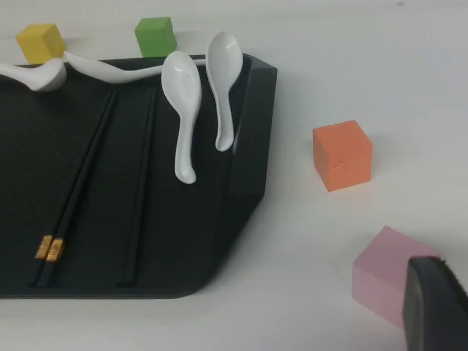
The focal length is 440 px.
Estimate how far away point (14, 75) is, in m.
0.430
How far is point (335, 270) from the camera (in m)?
0.266
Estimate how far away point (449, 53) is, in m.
0.438
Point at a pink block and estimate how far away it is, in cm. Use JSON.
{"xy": [381, 273], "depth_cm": 22.9}
